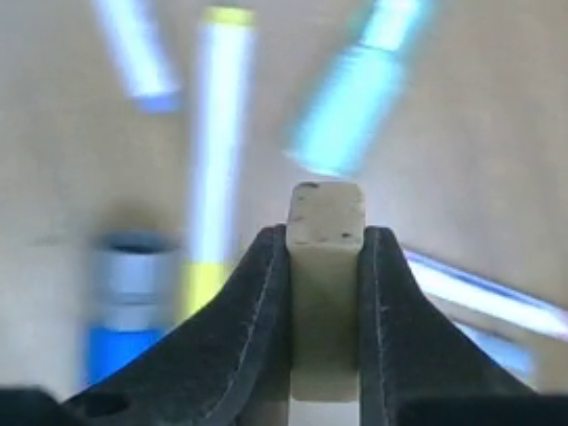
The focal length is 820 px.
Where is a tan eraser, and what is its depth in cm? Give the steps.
Pixel: (326, 218)
Opposite edges: (325, 182), (325, 399)
Apparent size = 399 - 182 = 217 px
Real size ~ 3.8 cm
Distance from the camera = focal length * real size / apparent size = 820 * 3.8 / 217 = 14.4 cm
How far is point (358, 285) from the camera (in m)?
0.12
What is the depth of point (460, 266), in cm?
33.3
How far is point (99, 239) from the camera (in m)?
0.30
